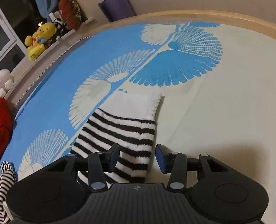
Operator: Depth-wise, which is further back, the white cuff at column 137, row 106 or the surface at column 94, row 41?
Robot: the surface at column 94, row 41
Operator: Where along the depth axis is the surface at column 168, row 14, counting from the camera?
Robot: 0.396 m
Operator: Looking at this photo, what's the depth of the surface at column 101, row 78?
Robot: 0.306 m
Operator: What's the camera's distance to the surface at column 139, row 43?
Robot: 0.345 m
Operator: Estimate the distance between the camera and the surface at column 187, row 68.
Robot: 0.208 m
Operator: How far off is the white cuff at column 137, row 106 from the surface at column 101, row 78?
Robot: 0.160 m
Operator: How far is the surface at column 107, row 124 from me, looking through this camera?
Robot: 0.193 m
